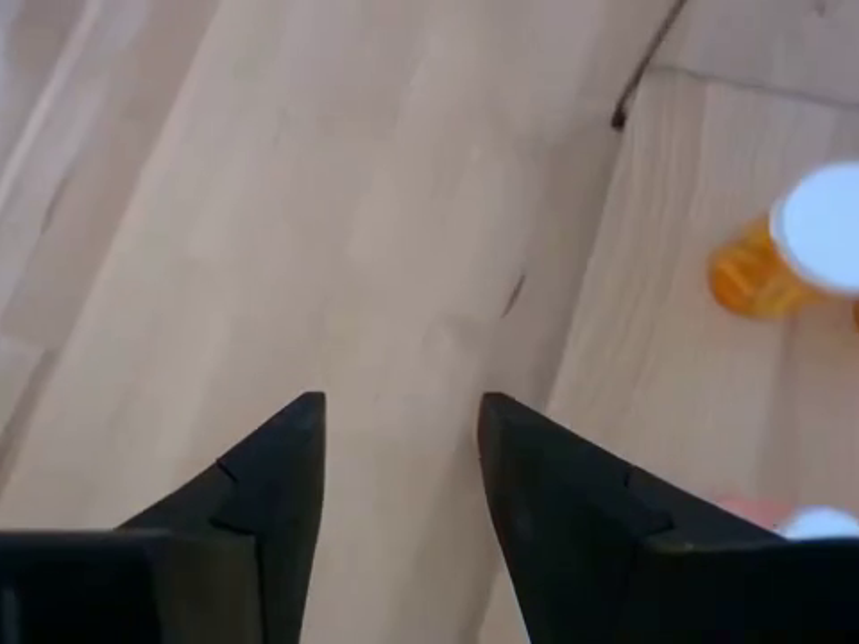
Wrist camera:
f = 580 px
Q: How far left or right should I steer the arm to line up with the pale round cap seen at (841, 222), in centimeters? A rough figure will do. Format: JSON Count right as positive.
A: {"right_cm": 15}
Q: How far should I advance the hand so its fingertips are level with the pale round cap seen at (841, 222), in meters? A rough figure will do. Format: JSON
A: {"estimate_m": 0.10}
